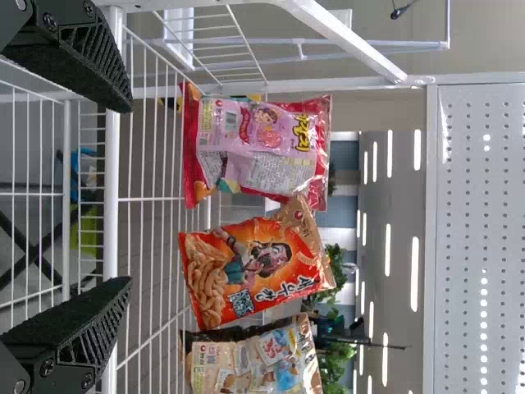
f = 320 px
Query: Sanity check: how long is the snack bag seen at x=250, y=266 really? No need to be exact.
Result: About 201 mm
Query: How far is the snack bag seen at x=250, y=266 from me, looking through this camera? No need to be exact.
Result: About 441 mm
